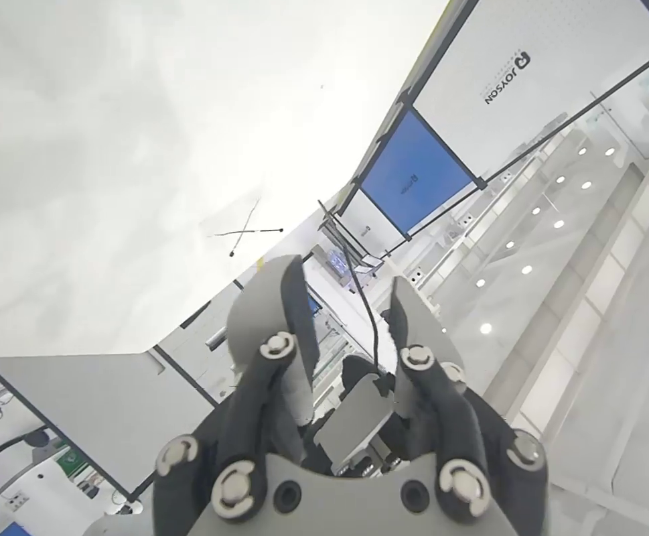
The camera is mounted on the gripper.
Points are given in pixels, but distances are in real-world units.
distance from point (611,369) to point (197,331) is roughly 13 feet
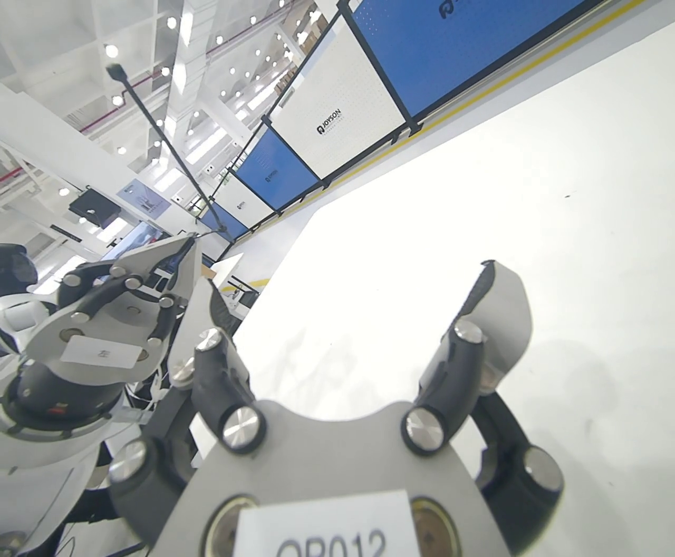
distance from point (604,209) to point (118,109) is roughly 22 feet
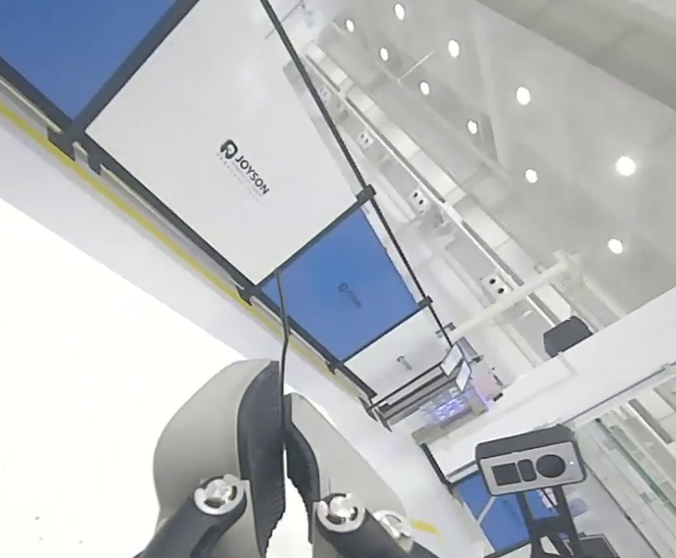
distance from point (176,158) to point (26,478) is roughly 7 feet
